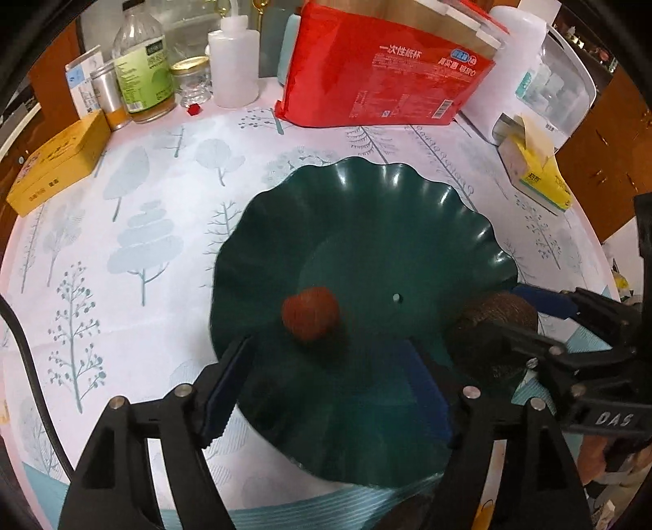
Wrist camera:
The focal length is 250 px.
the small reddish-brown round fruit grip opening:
33 mm.
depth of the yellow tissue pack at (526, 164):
250 mm.
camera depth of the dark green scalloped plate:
190 mm.
